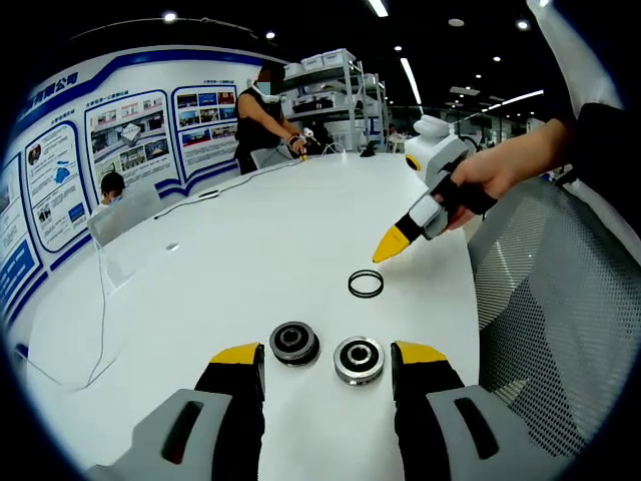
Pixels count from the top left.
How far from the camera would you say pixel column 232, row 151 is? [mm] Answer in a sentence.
Looking through the camera, pixel column 232, row 151 is about 2283 mm away.

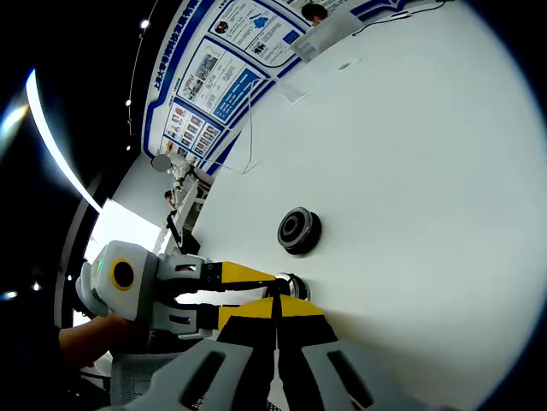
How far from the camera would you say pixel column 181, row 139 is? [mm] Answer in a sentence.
Looking through the camera, pixel column 181, row 139 is about 2946 mm away.

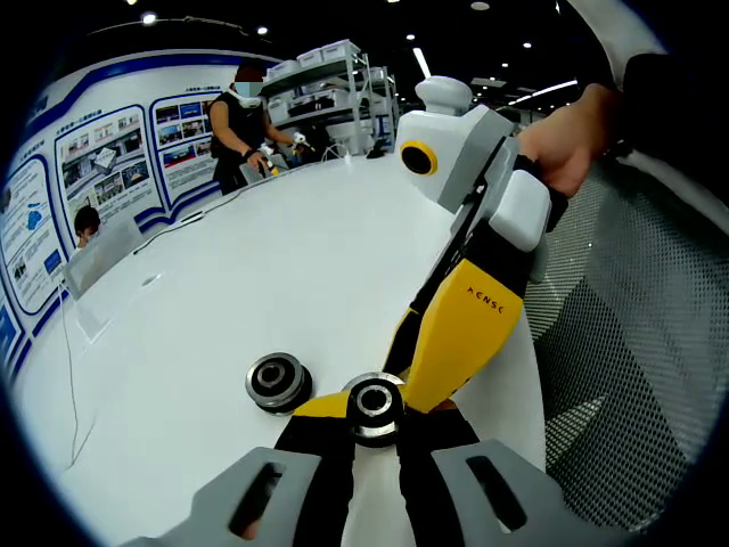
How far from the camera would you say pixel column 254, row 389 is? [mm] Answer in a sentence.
Looking through the camera, pixel column 254, row 389 is about 127 mm away.

